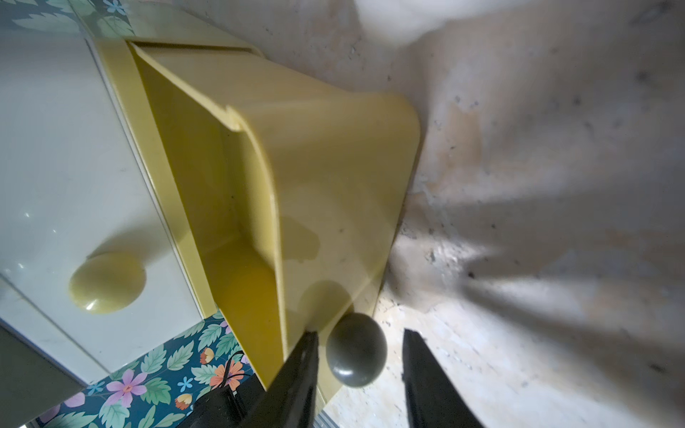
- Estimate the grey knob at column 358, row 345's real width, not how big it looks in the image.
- about 25 millimeters
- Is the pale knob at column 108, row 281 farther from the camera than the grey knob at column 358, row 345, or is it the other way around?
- the pale knob
